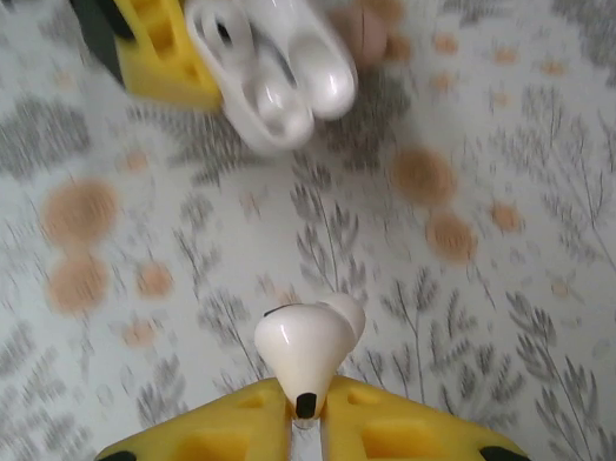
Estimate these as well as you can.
[request] Determine whether the open case located at column 275, row 66 is located at a distance greater than 7.8 cm from the camera.
[reply] yes
[request] Which of pixel column 292, row 368 and pixel column 53, row 140 is at the front, depth-wise?
[reply] pixel column 292, row 368
[request] Of the two, pixel column 293, row 315 and pixel column 30, row 446, which one is farther back?
[reply] pixel column 30, row 446
[request] Determine whether pixel column 68, row 120 is positioned farther from the camera than pixel column 229, row 419.
[reply] yes
[request] Estimate the true distance between pixel column 68, row 120 and the open case located at column 275, row 66. Use centimetres.
[reply] 17.0 cm
[request] Camera distance of pixel column 324, row 219 (centimetres)?
[reply] 25.6 cm
[request] How far are pixel column 292, row 368 and pixel column 229, row 419 from each other (centimetres)?
[reply] 1.3 cm
